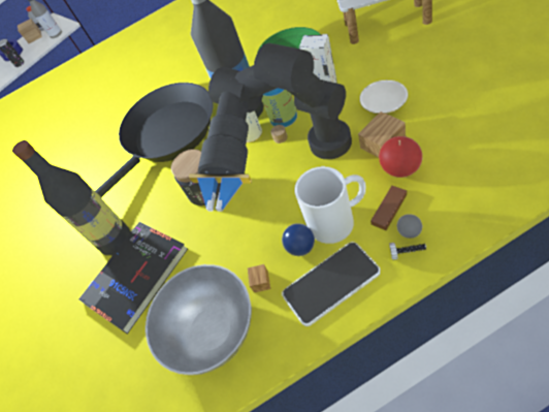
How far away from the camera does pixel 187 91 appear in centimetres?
112.9

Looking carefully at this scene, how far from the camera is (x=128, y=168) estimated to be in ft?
3.29

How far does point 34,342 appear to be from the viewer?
869 millimetres

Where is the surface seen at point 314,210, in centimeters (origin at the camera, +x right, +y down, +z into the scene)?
(6.3, 0.6, 75.0)

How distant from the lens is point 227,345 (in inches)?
30.30

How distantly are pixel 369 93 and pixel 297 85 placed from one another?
335mm

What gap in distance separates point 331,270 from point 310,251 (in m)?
0.05

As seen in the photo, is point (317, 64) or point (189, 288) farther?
point (317, 64)

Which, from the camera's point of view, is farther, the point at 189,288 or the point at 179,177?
the point at 179,177

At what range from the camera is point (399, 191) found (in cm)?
83.9

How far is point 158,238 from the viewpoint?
35.78 inches

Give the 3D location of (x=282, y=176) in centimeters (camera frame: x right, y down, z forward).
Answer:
(1.5, -6.0, 94.3)

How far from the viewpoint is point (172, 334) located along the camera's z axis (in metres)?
0.79

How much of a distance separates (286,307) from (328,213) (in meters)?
0.17

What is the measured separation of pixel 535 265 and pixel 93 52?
145.8 cm

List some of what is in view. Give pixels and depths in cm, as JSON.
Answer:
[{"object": "block", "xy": [258, 278], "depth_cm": 79.8}, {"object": "bowl", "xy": [383, 96], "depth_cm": 98.9}, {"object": "bottle", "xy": [74, 200], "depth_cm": 79.7}]

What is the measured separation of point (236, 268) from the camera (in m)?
0.85
